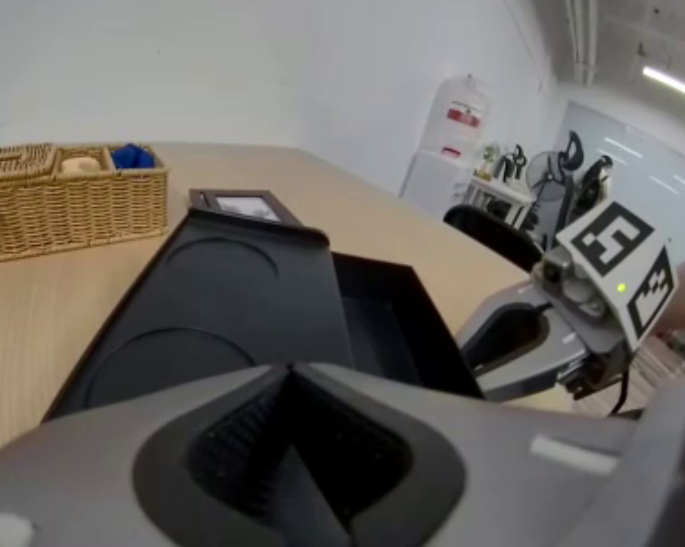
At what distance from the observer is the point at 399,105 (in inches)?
46.09

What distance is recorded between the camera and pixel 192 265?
175 millimetres

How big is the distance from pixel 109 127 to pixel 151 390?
2.618 feet

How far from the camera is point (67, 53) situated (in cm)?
30.8

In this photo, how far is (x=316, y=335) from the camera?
167 mm

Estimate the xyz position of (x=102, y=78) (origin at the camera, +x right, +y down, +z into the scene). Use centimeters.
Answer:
(-59.0, -49.0, 40.8)

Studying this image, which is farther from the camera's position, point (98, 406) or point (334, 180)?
point (334, 180)

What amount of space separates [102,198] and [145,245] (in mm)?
76

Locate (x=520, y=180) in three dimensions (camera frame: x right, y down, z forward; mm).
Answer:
(1624, -770, 2230)

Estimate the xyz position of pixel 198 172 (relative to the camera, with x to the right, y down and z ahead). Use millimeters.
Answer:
(-300, -211, 493)

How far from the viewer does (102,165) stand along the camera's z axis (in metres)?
0.242

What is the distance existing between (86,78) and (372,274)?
814 mm

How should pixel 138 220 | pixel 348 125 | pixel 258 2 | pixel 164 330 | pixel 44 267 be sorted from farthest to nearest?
pixel 348 125, pixel 258 2, pixel 138 220, pixel 44 267, pixel 164 330

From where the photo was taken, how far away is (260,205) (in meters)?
0.411

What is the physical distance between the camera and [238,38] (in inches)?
22.79

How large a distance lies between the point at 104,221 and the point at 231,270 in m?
0.195

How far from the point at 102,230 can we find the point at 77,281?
0.074 m

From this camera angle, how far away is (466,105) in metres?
1.224

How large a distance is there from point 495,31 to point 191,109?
6.244 ft

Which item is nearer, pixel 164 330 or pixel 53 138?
pixel 164 330

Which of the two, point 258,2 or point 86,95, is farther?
point 258,2

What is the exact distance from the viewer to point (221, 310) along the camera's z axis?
0.507 ft

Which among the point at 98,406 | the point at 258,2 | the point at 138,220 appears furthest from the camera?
the point at 258,2
